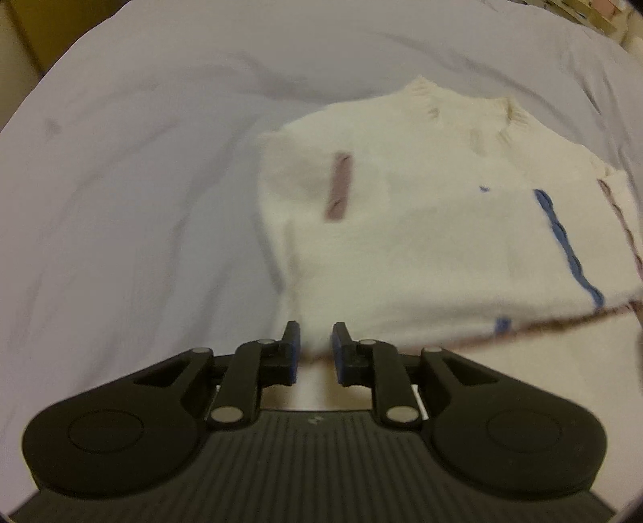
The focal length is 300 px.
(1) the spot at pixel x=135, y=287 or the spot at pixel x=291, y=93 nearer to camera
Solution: The spot at pixel x=135, y=287
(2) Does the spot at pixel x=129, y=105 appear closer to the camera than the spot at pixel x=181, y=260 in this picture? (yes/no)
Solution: No
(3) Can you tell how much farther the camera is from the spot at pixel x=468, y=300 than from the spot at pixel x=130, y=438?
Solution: 0.108 m
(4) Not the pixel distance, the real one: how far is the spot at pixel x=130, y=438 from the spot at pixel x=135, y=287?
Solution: 0.145 m
